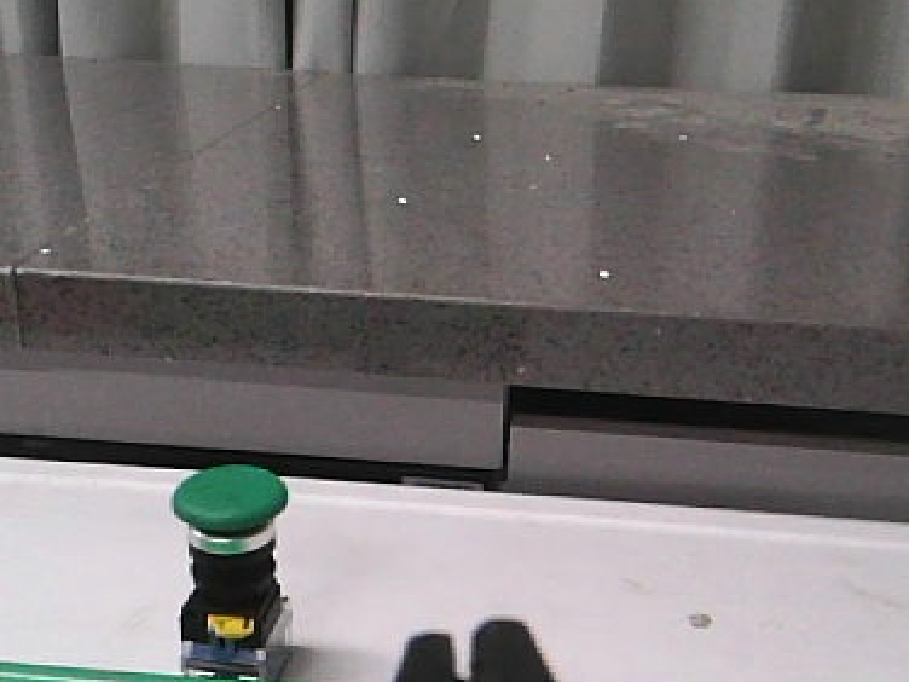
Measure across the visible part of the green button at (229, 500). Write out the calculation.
Physical span ≈ 3.7 cm
Endpoints: (172, 500), (286, 500)
Span in the image = 286 − 172 = 114 px
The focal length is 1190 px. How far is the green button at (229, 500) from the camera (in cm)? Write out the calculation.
Distance = focal length × physical span / span in the image = 1190 × 3.7 / 114 = 38.6 cm
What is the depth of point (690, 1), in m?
0.97
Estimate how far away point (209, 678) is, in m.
0.38
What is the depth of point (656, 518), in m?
0.54
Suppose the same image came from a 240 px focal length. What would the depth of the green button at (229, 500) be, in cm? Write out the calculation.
Distance = focal length × physical span / span in the image = 240 × 3.7 / 114 = 7.8 cm
